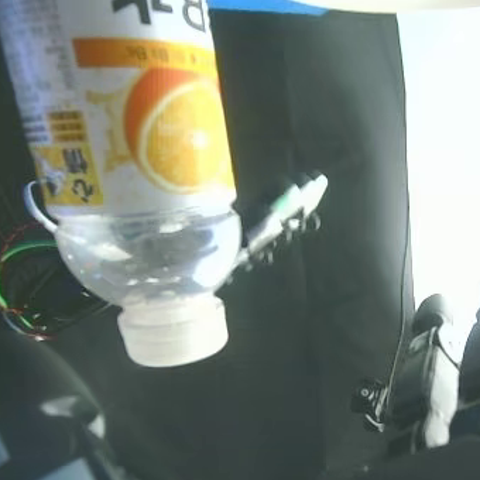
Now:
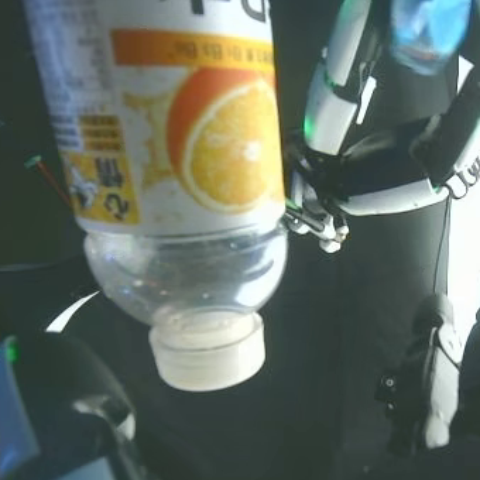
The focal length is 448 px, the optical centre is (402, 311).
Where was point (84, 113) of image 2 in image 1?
[51, 110]
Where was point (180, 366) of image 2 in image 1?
[147, 343]
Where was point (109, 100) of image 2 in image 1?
[73, 98]
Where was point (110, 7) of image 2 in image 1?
[72, 20]
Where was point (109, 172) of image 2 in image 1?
[75, 161]
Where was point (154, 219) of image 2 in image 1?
[116, 199]
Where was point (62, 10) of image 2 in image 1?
[31, 25]
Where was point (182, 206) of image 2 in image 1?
[141, 187]
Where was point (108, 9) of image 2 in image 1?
[70, 22]
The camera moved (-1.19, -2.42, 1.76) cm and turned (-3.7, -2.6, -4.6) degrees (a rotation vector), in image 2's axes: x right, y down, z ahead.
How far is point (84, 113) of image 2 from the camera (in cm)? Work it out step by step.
Match in image 1: (51, 110)
Lens distortion: too large to triangulate
Depth ≈ 10.2 cm
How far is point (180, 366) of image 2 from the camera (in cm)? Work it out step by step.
Match in image 1: (147, 343)
Lens distortion: too large to triangulate
Depth ≈ 14.9 cm
